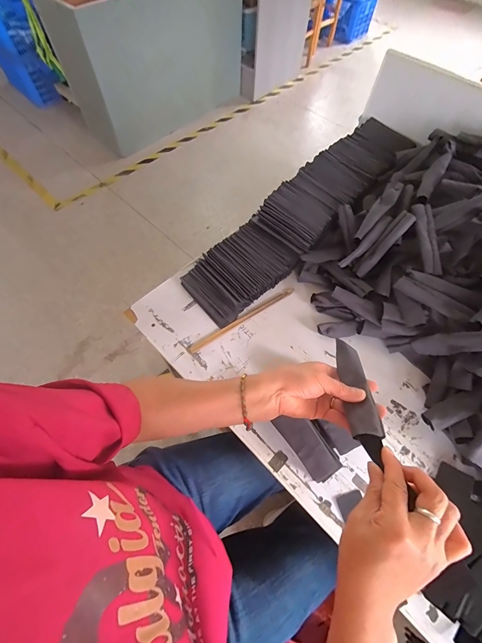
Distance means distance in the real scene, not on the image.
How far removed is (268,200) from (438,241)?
36.2cm

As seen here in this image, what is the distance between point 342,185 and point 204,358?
0.519m

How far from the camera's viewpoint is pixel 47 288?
1.675 m

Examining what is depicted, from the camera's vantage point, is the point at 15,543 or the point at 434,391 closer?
the point at 15,543

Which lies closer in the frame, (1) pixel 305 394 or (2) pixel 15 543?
(2) pixel 15 543

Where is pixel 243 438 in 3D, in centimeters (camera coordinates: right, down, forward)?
(0.5, 21.2, 52.3)

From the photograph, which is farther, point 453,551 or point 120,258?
point 120,258

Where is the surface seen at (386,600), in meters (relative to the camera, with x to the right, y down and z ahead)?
(0.125, 0.241, 0.250)

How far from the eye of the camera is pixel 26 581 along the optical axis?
182mm

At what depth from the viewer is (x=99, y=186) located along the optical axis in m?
1.966

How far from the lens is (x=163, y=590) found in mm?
257

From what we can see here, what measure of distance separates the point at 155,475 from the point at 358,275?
550mm

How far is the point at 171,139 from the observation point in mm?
2362

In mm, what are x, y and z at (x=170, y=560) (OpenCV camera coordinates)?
(-73, 247, 299)

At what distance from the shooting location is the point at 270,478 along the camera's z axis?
55.8 cm

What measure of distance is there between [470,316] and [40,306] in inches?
73.30

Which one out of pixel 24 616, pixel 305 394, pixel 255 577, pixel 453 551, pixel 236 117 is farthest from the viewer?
pixel 236 117

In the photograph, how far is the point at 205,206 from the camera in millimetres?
2065

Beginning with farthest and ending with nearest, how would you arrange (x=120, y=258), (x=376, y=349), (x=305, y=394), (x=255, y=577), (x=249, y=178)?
1. (x=249, y=178)
2. (x=120, y=258)
3. (x=376, y=349)
4. (x=255, y=577)
5. (x=305, y=394)

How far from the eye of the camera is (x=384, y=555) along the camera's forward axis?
24.6 centimetres

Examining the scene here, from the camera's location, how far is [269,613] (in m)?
0.464

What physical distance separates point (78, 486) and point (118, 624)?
10.1 centimetres

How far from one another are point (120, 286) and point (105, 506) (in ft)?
4.838
